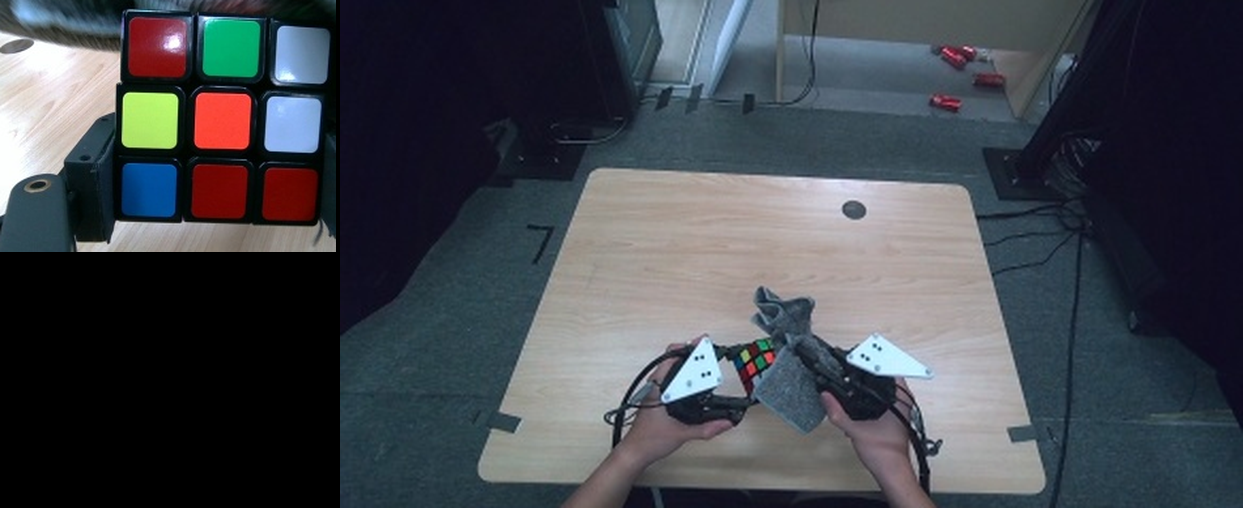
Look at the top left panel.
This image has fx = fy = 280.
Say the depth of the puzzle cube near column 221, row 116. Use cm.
roughly 8.3cm

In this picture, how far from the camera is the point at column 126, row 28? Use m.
roughly 0.081m

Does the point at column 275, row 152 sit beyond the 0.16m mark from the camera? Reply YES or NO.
NO

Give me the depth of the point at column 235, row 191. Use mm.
roughly 83mm

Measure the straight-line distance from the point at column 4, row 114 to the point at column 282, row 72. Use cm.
roughly 30.1cm

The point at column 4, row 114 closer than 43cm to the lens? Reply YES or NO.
YES

